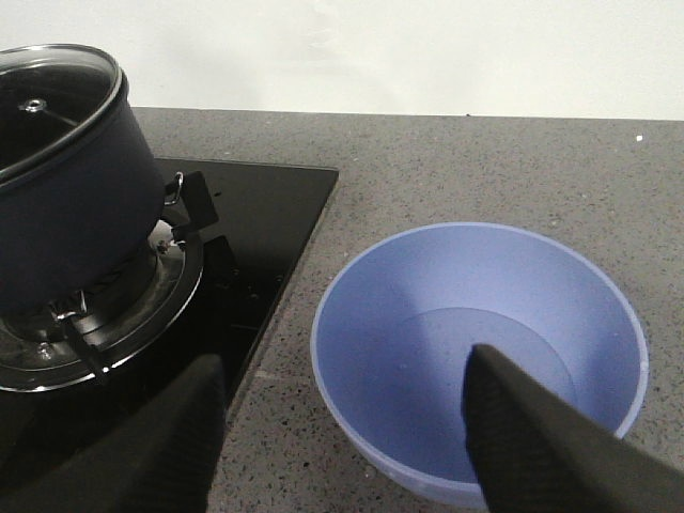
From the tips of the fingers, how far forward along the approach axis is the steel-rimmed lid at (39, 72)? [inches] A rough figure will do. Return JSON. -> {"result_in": 10}
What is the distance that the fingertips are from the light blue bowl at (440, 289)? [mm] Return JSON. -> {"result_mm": 201}
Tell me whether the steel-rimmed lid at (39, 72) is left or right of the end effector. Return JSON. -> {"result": "left"}
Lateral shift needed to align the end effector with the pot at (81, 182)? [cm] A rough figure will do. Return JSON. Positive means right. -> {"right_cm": -14}
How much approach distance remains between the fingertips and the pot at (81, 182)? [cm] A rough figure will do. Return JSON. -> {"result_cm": 17}
